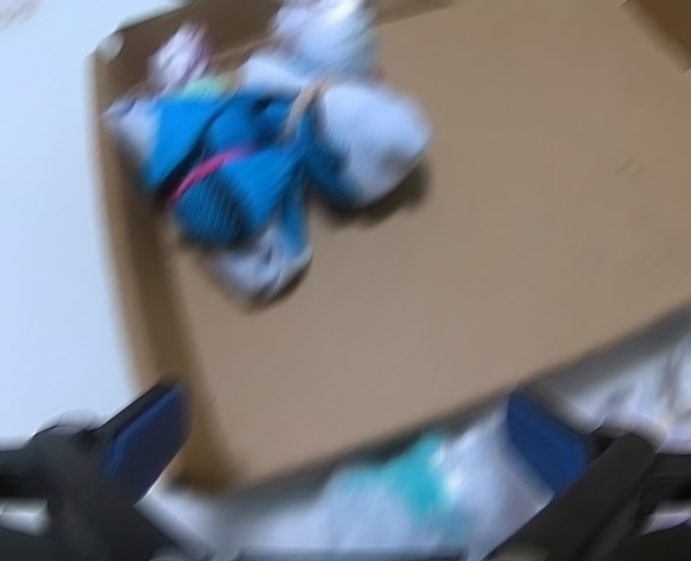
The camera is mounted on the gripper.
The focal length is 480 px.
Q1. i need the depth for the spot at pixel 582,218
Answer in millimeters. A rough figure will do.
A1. about 199 mm

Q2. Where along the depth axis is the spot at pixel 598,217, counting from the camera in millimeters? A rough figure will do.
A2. about 198 mm

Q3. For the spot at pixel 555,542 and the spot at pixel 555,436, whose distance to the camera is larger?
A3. the spot at pixel 555,436

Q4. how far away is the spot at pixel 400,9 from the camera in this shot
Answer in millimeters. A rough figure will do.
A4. about 249 mm

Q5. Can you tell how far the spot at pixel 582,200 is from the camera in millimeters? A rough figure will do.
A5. about 202 mm

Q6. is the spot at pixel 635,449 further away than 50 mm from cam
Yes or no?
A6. yes

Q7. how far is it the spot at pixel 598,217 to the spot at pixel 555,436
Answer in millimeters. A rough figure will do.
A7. about 139 mm

